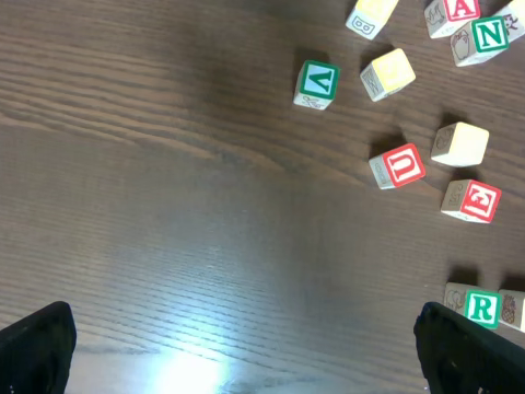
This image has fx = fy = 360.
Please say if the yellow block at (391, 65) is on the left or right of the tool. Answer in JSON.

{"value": "right"}

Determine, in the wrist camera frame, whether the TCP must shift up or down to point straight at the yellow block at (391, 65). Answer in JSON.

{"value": "up"}

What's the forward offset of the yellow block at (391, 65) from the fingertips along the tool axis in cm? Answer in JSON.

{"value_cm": 24.8}

